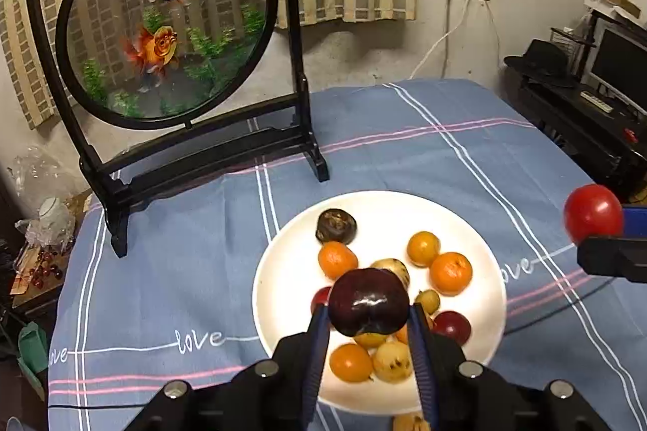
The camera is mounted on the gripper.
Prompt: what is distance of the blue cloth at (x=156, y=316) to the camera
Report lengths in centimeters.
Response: It's roughly 29.2 centimeters from the lens.

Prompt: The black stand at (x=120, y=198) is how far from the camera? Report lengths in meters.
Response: I'd estimate 0.371 meters.

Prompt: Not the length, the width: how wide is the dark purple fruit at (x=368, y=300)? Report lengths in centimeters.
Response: 3.2 centimeters wide.

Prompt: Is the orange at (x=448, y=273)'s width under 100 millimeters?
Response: yes

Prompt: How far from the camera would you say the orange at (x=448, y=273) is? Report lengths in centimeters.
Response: Roughly 29.8 centimeters.

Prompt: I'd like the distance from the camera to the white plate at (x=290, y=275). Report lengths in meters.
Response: That's 0.324 meters.

